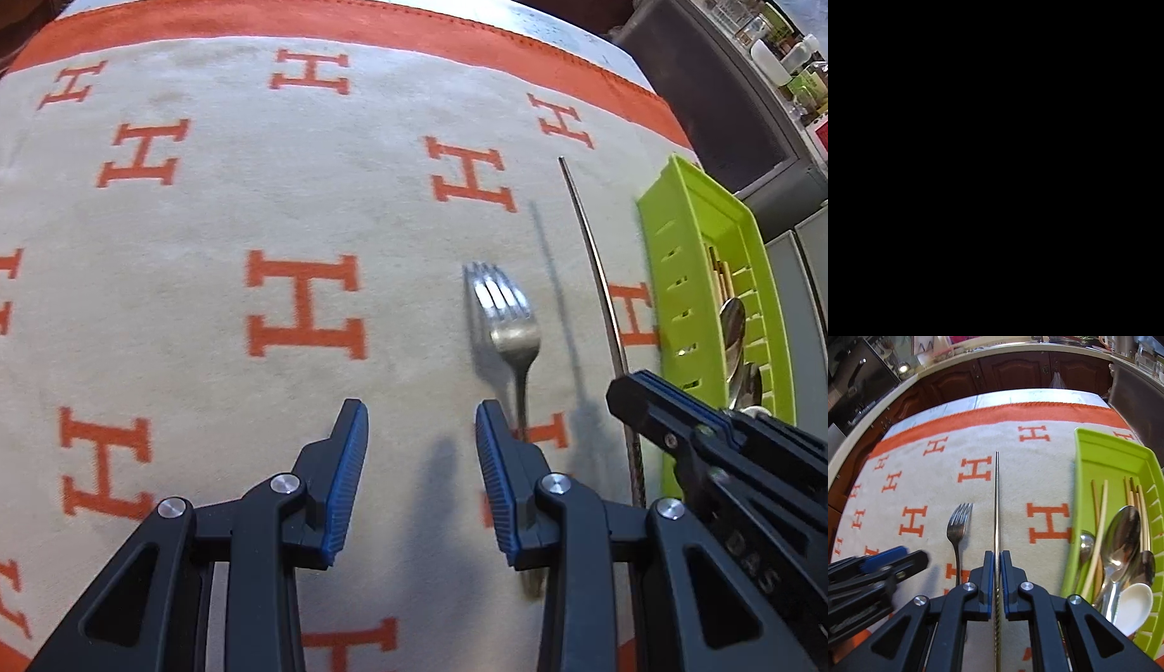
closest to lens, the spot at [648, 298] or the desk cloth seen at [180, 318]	The desk cloth seen at [180, 318]
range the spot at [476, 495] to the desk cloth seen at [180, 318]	14 centimetres
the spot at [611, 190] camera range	23 centimetres
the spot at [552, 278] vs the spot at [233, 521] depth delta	12 centimetres
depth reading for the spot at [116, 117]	14 centimetres
